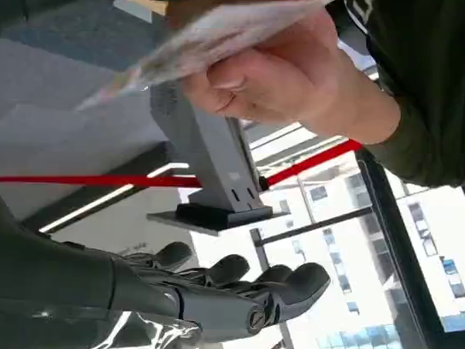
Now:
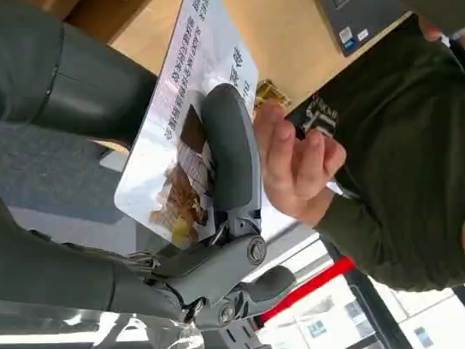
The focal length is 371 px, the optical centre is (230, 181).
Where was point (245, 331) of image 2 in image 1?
[249, 192]
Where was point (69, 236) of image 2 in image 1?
[84, 81]
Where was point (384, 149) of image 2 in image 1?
[432, 24]
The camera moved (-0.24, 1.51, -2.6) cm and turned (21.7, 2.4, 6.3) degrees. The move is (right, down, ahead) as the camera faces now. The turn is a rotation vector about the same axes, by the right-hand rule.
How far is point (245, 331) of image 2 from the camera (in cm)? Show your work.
Same point in image 1: (249, 192)
Lens distortion: small
Without the rotation = (249, 192) rotated by (-21.7, -2.4, -6.3) degrees = (244, 340)
Disparity in y = 340 - 331 = 9 px, too small to triangulate
Estimated depth ≈ 122.2 cm
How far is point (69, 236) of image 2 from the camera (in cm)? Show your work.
Same point in image 1: (84, 81)
Lens distortion: small
Without the rotation = (84, 81) rotated by (-21.7, -2.4, -6.3) degrees = (66, 241)
Disparity in y = 241 - 236 = 5 px, too small to triangulate
Estimated depth ≈ 189.9 cm
